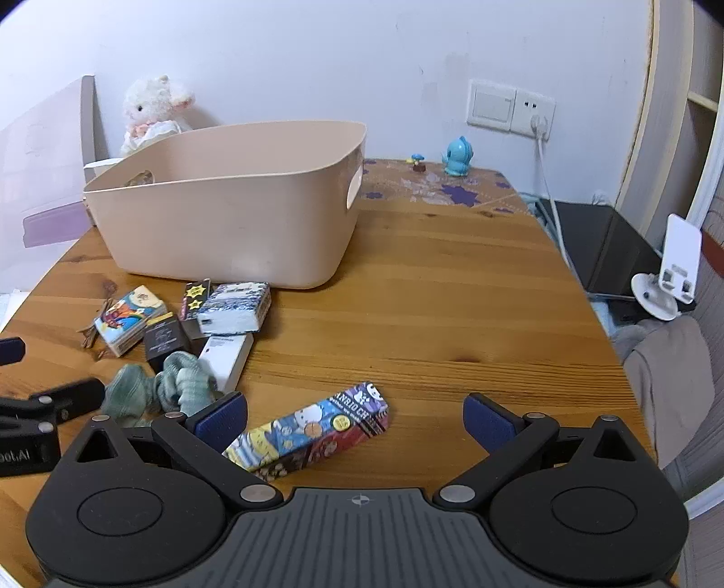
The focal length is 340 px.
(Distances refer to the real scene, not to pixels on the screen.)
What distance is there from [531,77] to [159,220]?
25.12 inches

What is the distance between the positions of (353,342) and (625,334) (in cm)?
37.5

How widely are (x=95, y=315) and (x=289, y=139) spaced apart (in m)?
0.314

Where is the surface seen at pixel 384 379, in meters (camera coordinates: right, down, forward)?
(0.016, 0.044, 0.241)

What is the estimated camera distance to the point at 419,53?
0.447 metres

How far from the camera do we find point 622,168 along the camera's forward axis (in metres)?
0.534

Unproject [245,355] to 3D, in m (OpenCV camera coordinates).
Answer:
(-0.090, 0.028, 0.249)

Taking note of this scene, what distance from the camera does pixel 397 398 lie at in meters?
0.230

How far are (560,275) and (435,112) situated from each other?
38.7cm

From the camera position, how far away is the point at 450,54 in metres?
0.442

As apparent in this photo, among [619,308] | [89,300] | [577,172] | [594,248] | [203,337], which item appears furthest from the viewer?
[577,172]

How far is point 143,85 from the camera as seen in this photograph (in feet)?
1.293

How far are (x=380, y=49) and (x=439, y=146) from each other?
0.716 ft

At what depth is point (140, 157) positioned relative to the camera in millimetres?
337

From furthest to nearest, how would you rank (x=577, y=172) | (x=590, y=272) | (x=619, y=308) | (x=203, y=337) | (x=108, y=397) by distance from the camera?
(x=577, y=172)
(x=590, y=272)
(x=619, y=308)
(x=203, y=337)
(x=108, y=397)

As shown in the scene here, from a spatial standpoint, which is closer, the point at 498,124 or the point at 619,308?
the point at 619,308

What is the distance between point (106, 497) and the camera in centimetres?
4.5

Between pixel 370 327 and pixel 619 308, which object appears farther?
pixel 619 308

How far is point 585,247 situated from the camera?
46.4 cm

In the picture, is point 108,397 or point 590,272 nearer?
point 108,397

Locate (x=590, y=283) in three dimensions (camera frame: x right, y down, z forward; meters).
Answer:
(0.328, -0.050, 0.404)

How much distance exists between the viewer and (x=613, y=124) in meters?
0.470

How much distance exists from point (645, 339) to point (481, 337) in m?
0.304
